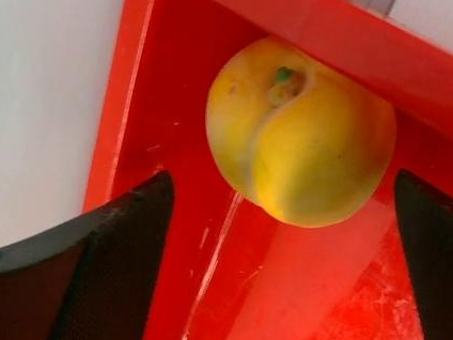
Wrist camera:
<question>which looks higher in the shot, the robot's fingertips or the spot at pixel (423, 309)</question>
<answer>the robot's fingertips</answer>
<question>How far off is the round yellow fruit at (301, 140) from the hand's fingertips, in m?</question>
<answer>0.032</answer>
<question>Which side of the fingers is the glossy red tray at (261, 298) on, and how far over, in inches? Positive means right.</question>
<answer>-0.4</answer>
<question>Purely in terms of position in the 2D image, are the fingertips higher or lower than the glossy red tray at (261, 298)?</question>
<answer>higher</answer>
